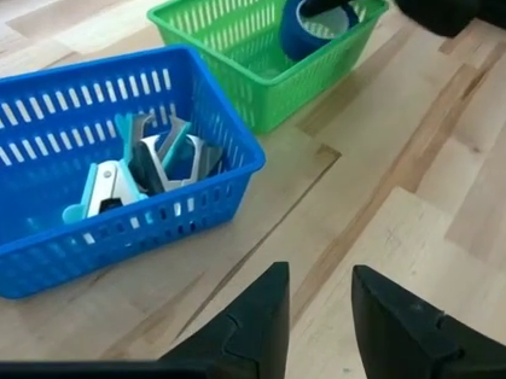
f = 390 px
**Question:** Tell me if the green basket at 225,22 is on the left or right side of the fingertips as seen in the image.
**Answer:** left

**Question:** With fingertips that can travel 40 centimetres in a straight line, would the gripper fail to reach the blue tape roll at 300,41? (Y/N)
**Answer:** N

